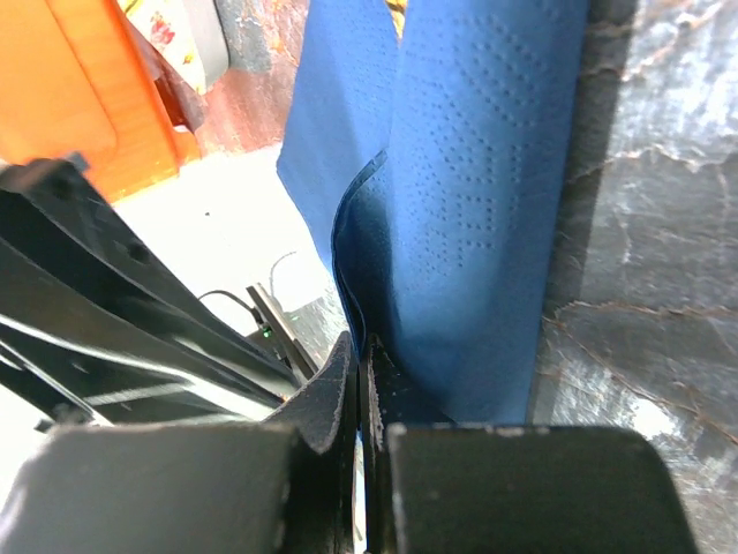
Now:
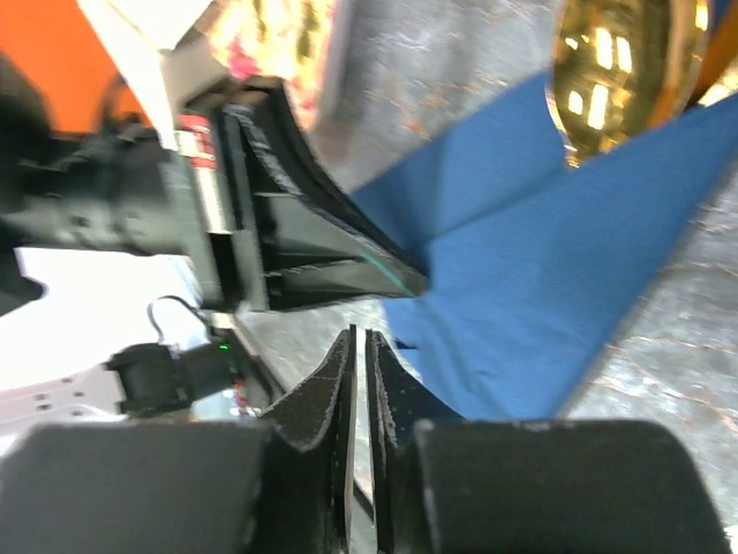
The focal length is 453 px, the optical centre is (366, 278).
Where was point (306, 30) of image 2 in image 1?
out of view
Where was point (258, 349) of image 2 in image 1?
[290, 331]
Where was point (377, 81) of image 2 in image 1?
[238, 2]
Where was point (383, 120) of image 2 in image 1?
[259, 50]
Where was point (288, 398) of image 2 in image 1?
on the gripper
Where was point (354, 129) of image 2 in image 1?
[248, 73]
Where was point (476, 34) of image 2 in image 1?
out of view
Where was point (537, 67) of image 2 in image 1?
out of view
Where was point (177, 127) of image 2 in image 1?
out of view
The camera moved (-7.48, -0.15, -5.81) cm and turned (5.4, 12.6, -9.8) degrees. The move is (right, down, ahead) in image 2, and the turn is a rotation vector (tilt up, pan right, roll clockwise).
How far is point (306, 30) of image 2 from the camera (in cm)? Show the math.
Same point in image 1: out of view, so can't triangulate
Depth by eye ≈ 25.8 cm
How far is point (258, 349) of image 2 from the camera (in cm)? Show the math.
Same point in image 1: (290, 331)
Lens distortion: small
Without the rotation = (290, 331) rotated by (-5.4, -12.6, 9.8) degrees = (168, 356)
Shift in x = 168 − 258 = -90 px
Pixels from centre = 168 − 366 = -198 px
Depth = (focal length × move right − pixels from centre × move ahead) / shift = (453 × (-7.48) − (-198) × (-5.81)) / (-90) = (-3388.44 − 1150.38) / (-90) = -4538.82 / (-90) = 50.4 cm
